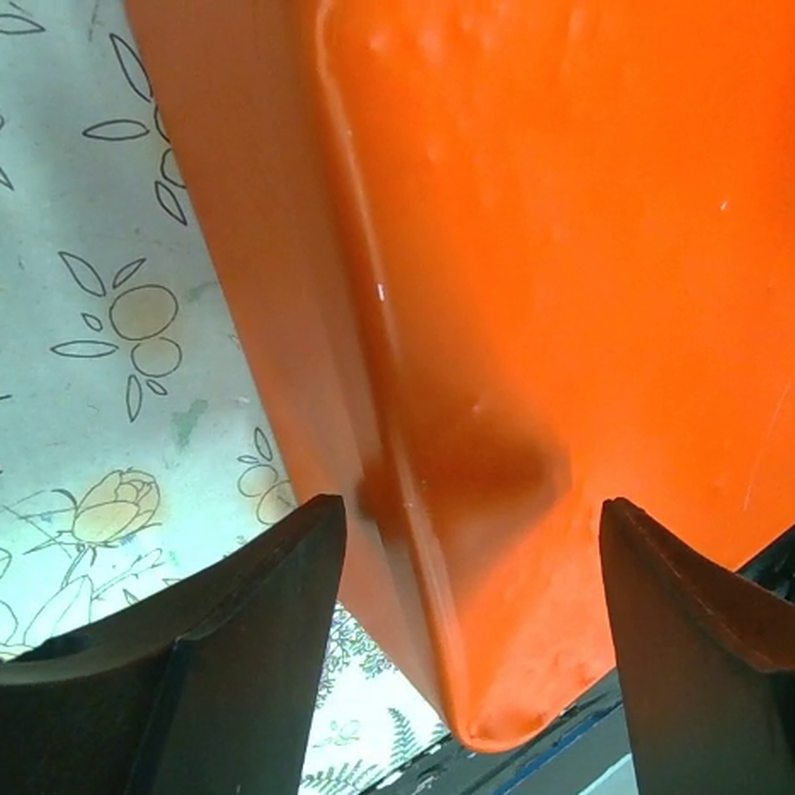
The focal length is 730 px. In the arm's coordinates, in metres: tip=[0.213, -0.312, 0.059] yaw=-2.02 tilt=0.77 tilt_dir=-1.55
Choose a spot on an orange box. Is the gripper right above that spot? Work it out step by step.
Orange box: pixel (567, 208)
Going straight down, the gripper lands at: (473, 508)
Gap right in the image: about 0.014 m
Gap up in the image: about 0.060 m
Image right, in the arm's axes = (cos(yaw), sin(yaw)) = (cos(-2.02), sin(-2.02)) = (-0.434, -0.901)
Image up, in the arm's axes = (-sin(yaw), cos(yaw)) = (0.901, -0.434)
Move = gap right * image right + gap up * image up = 0.014 * (-0.434, -0.901) + 0.060 * (0.901, -0.434) = (0.048, -0.039) m
Goal = tip + move = (0.213, -0.312) + (0.048, -0.039) = (0.261, -0.351) m
Distance to move = sqrt(0.048^2 + (-0.039)^2) = 0.062 m
Lined up (within 0.02 m)? 0.062 >= 0.02, so no
